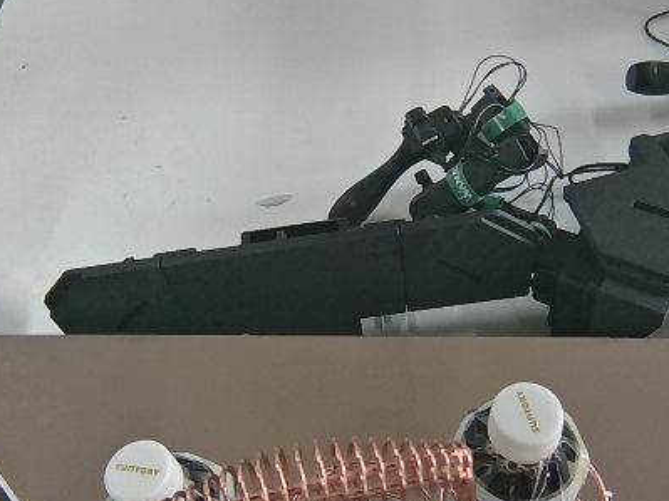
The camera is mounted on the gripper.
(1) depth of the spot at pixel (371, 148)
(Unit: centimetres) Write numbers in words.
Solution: eighty-five centimetres
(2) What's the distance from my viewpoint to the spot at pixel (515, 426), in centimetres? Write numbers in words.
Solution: thirty-two centimetres
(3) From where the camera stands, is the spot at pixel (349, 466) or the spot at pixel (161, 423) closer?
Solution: the spot at pixel (349, 466)
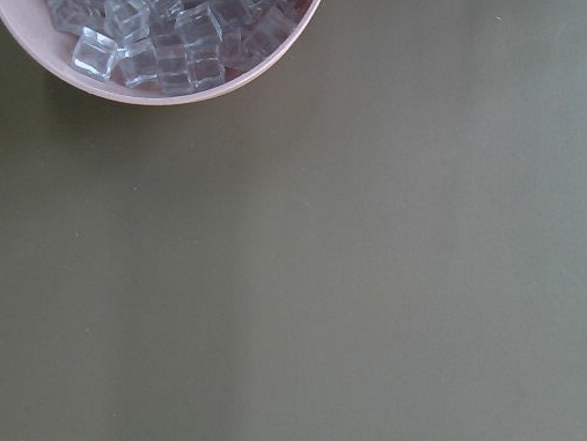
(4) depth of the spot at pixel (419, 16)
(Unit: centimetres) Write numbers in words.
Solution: thirty-eight centimetres
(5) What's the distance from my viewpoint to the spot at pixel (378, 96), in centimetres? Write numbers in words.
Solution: thirty-eight centimetres
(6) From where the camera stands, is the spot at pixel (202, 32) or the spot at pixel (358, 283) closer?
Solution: the spot at pixel (202, 32)
